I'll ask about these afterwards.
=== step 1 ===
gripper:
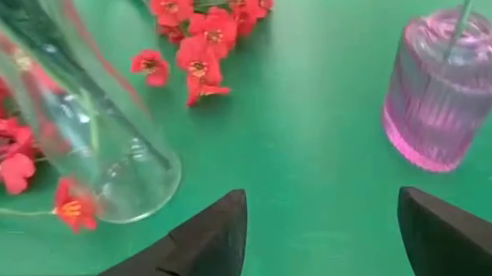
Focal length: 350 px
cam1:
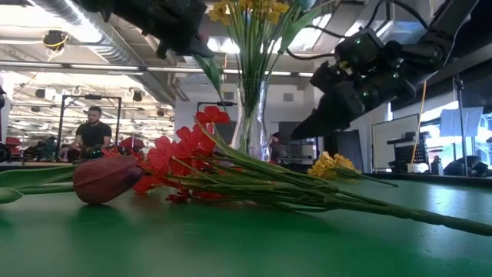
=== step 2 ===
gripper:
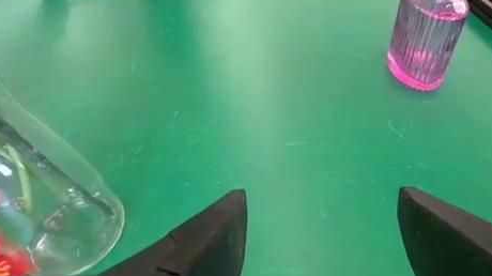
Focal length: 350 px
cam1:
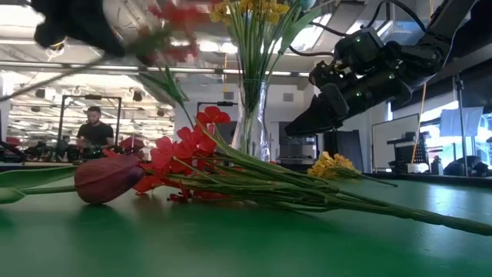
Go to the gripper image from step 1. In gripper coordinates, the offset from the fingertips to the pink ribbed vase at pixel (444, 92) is 7.2 cm to the right, 2.1 cm up and 8.3 cm forward.
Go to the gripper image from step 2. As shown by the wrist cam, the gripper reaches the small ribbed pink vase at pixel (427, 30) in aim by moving up.
